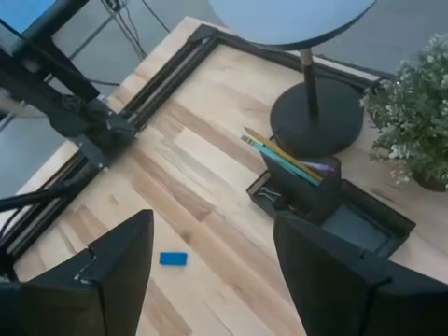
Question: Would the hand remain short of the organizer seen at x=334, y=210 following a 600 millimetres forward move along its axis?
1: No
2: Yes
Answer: 1

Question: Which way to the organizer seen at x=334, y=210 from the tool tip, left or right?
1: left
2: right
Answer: 2

